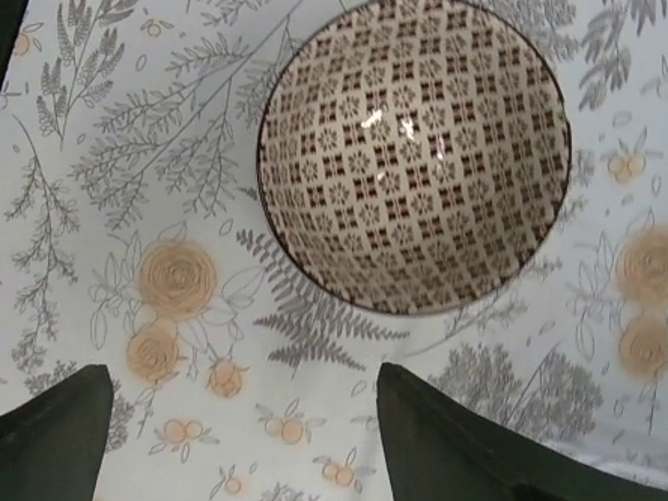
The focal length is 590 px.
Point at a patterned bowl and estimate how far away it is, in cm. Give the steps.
Pixel: (432, 230)
Edges: (258, 154), (569, 154)
Size in the image = 569 − 258 = 311 px
Actual size ≈ 11.3 cm
Depth = focal length × actual size / size in the image = 590 × 11.3 / 311 = 21.4 cm
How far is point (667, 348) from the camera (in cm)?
29.4
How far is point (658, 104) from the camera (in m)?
0.280
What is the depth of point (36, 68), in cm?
29.0
